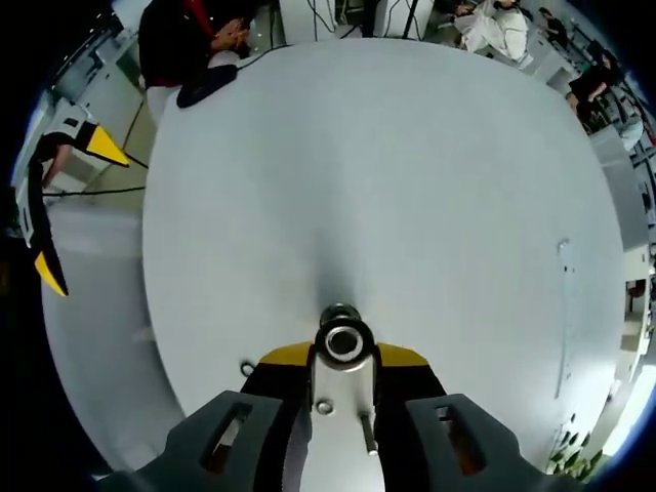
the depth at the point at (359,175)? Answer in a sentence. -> The distance from the camera to the point at (359,175) is 20.6cm.
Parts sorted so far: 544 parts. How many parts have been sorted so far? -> 544 parts
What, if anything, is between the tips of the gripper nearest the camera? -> A shiny, round metal part with a ring-shaped end is between the tips.
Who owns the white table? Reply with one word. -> Unknown
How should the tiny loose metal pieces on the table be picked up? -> Gently, one at a time, with fingertips.
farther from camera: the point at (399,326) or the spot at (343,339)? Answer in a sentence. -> Between the point at (399,326) and the spot at (343,339), the greater distance from the camera belongs to the point at (399,326).
